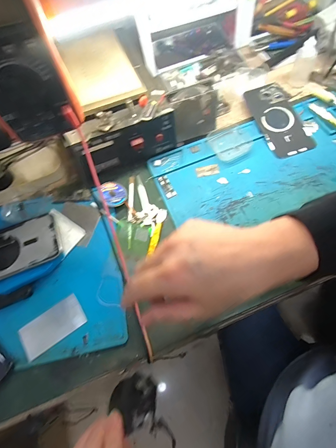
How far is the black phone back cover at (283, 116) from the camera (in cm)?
46.6
